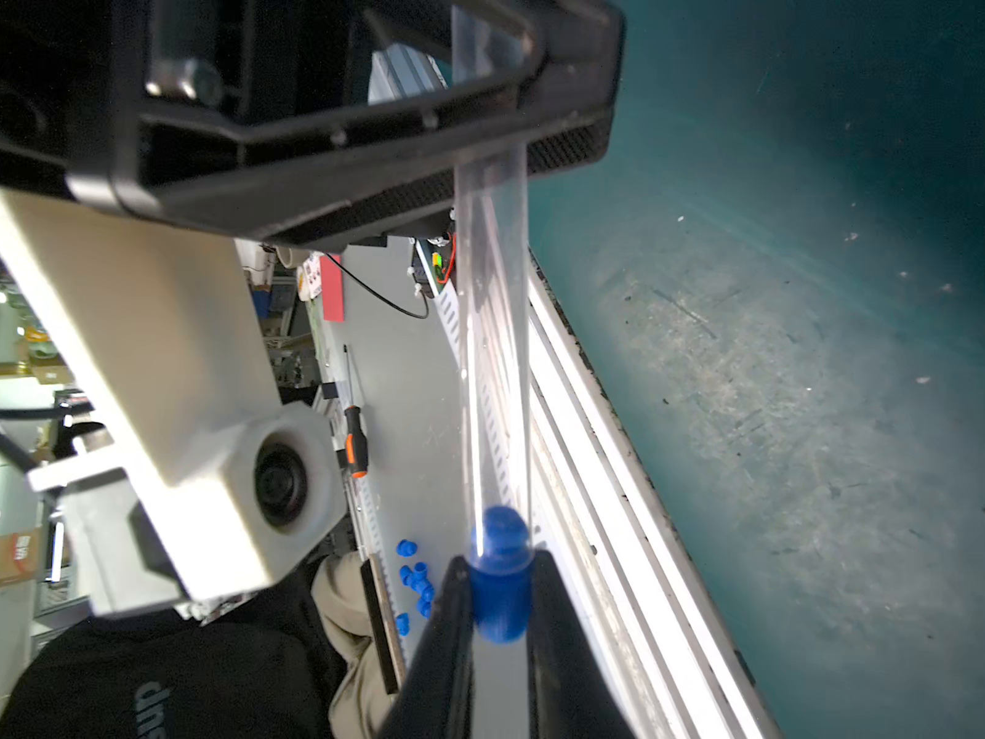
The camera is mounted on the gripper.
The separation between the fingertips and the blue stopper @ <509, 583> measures 1.8cm.
